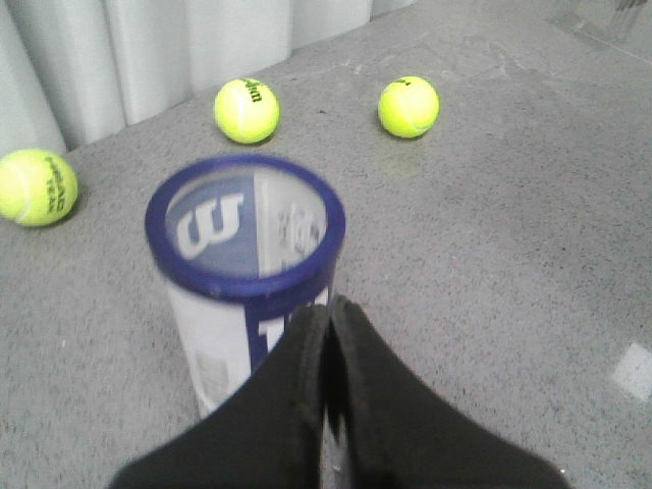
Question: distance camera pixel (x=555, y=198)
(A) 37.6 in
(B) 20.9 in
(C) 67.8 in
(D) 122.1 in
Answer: B

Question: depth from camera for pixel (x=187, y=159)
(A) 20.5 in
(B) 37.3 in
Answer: A

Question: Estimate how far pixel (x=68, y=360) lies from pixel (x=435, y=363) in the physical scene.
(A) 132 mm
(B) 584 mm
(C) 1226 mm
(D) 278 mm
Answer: D

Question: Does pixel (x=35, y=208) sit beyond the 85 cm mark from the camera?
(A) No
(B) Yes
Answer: A

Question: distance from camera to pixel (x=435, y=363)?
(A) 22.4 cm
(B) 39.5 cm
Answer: B

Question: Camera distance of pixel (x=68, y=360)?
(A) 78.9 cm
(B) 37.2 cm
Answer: B

